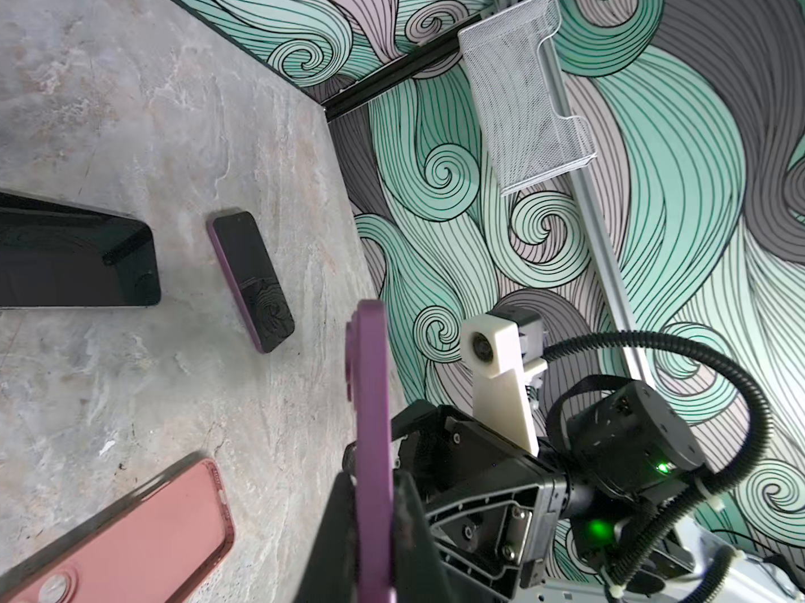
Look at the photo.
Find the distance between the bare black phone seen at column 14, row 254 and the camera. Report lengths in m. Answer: The depth is 0.235 metres.
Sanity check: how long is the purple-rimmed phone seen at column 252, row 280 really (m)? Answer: close to 0.148 metres
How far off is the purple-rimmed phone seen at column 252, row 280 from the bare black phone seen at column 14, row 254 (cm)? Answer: About 20.9 centimetres.
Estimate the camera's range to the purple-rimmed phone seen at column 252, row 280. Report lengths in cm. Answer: Close to 42.3 centimetres.
